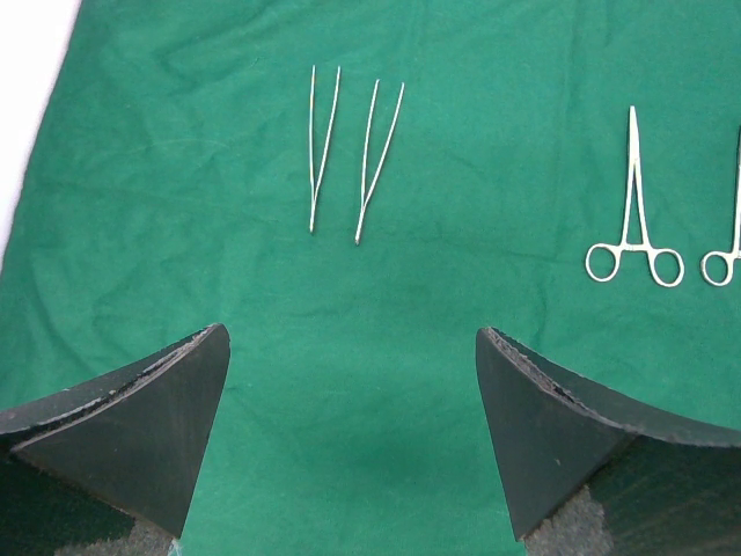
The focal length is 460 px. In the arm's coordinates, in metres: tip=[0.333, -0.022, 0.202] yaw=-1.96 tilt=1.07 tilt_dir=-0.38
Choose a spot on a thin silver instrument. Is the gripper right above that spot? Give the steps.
Thin silver instrument: pixel (633, 150)
Where the gripper would land: (372, 354)
Gap right in the image ≈ 0.199 m
Gap up in the image ≈ 0.154 m
Image right, in the arm's axes = (cos(yaw), sin(yaw)) = (cos(-1.96), sin(-1.96)) = (-0.379, -0.925)
Image up, in the arm's axes = (-sin(yaw), cos(yaw)) = (0.925, -0.379)
Move = gap right * image right + gap up * image up = 0.199 * (-0.379, -0.925) + 0.154 * (0.925, -0.379) = (0.067, -0.242) m
Goal = tip + move = (0.333, -0.022) + (0.067, -0.242) = (0.400, -0.264) m
Length of the move = sqrt(0.067^2 + (-0.242)^2) = 0.251 m
Lined up (within 0.02 m)? 0.251 >= 0.02, so no
